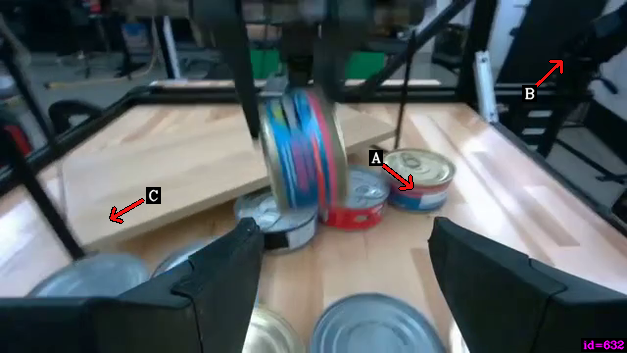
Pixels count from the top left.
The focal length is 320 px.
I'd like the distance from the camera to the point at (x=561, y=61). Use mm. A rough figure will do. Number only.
693

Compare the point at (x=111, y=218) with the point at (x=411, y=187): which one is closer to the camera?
point at (x=111, y=218)

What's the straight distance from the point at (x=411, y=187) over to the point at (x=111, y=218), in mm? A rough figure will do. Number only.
304

